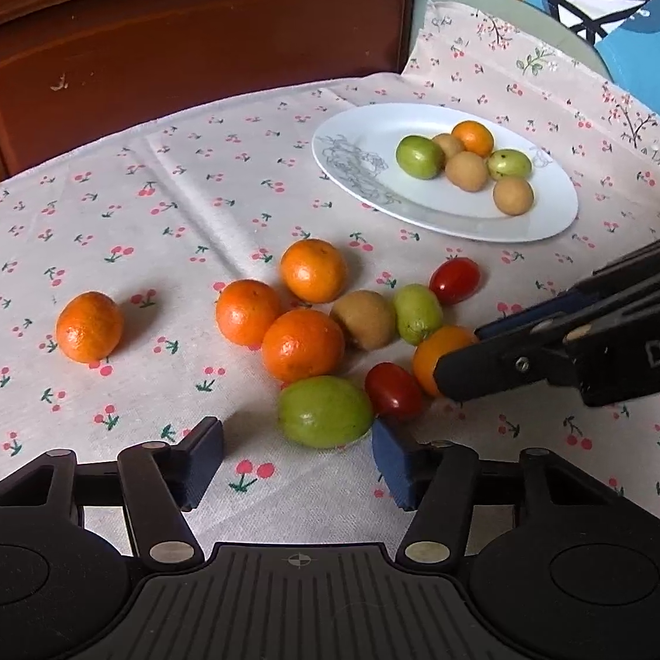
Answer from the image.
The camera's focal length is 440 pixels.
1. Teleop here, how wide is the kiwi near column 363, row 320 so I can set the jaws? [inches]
0.9 in
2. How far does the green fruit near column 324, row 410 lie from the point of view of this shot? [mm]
152 mm
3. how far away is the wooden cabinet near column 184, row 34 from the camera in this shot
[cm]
29.9 cm
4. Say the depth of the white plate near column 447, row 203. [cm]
26.7 cm
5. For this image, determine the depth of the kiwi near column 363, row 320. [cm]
18.2 cm
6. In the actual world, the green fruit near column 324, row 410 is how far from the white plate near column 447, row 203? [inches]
7.1 in
